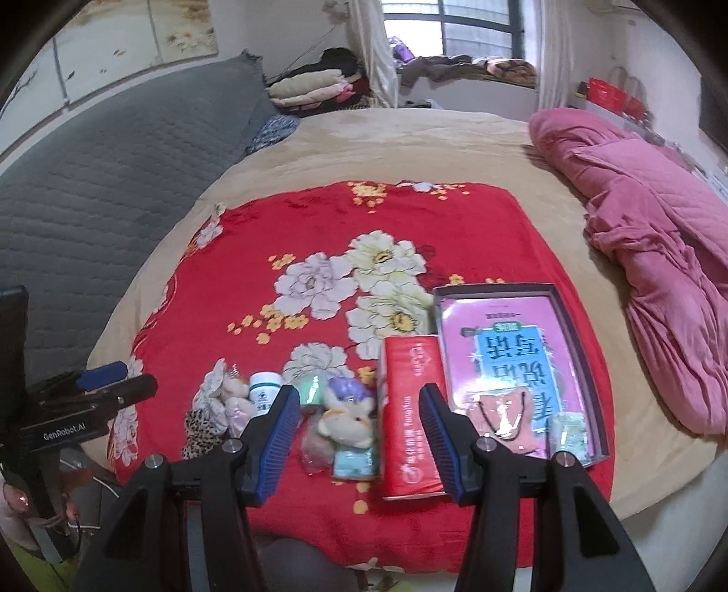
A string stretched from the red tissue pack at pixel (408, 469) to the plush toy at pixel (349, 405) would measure 102 mm.
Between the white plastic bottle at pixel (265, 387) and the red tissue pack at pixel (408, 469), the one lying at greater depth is the white plastic bottle.
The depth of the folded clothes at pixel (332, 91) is 1354 mm.
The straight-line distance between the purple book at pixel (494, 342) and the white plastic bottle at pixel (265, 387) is 335 mm.
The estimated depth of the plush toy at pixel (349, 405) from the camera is 302 mm.
